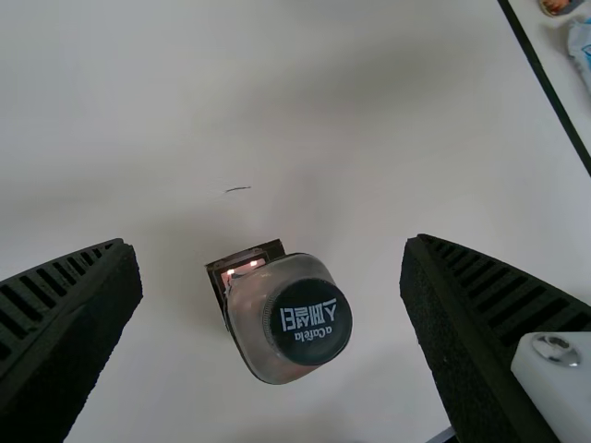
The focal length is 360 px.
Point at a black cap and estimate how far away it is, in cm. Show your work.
Position in the image: (307, 317)
Opposite edges: (270, 342), (347, 303)
Span in pixels = sqrt((347 - 270)^2 + (342 - 303)^2) = 86 px
Actual span ≈ 3.7 cm
Depth = focal length * actual span / span in pixels = 360 * 3.7 / 86 = 15.5 cm
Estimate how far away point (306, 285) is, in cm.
15.4
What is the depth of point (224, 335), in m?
0.306
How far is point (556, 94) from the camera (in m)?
0.441
